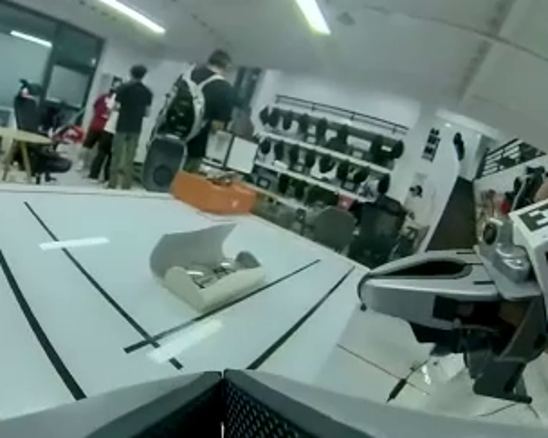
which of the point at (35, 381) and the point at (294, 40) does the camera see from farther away the point at (294, 40)
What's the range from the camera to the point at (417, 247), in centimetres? 512.0 centimetres
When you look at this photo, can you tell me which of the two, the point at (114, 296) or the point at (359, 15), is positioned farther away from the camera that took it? the point at (359, 15)
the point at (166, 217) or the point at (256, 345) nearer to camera the point at (256, 345)
